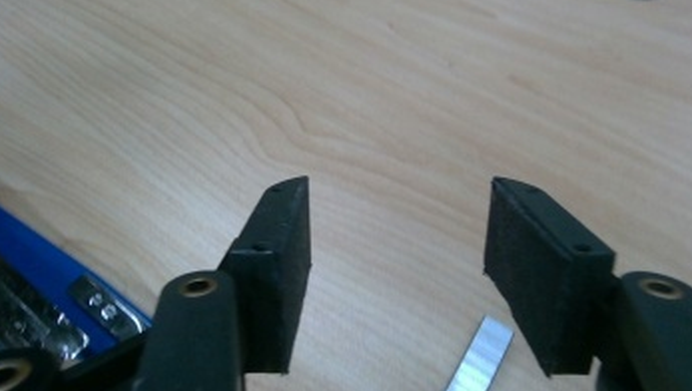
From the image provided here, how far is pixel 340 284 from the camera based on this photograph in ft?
0.608

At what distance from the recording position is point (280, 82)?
26.2cm

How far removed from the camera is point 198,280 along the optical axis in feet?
0.230

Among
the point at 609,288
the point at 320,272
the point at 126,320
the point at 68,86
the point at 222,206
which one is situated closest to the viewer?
the point at 609,288

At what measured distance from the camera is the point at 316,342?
0.172 metres

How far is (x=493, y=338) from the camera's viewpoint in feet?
0.528

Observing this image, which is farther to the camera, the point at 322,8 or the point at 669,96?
the point at 322,8

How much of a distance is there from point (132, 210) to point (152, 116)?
0.065m

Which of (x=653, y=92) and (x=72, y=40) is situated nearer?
(x=653, y=92)

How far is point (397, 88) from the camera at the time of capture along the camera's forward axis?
254mm

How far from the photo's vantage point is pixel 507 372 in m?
0.161

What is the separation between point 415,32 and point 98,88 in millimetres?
203

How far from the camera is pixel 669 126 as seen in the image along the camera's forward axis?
0.225 meters

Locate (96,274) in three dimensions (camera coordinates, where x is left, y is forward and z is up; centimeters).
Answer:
(10.7, 19.1, -3.4)

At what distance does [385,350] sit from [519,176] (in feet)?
0.355

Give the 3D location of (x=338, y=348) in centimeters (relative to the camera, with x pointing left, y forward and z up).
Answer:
(0.3, 17.0, -5.9)

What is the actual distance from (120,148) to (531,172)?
21.7 centimetres
